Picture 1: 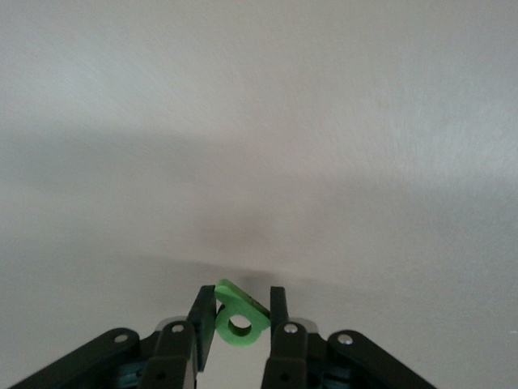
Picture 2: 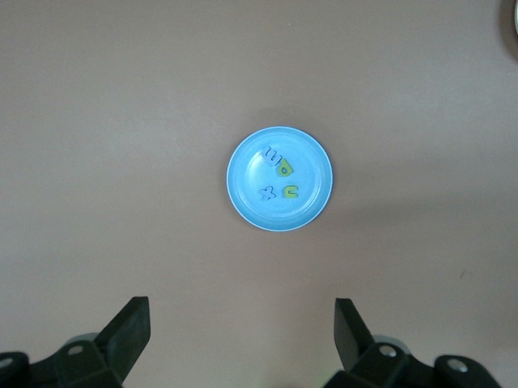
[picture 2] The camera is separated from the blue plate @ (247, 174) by 61.3 cm.
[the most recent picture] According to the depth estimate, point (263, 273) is 64.9 cm from the camera.
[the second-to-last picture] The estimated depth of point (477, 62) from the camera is 15.4 cm.
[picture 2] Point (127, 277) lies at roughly 65.9 cm from the camera.
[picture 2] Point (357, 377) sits 8.7 cm from the camera.
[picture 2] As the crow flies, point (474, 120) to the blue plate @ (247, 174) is 44.4 cm.
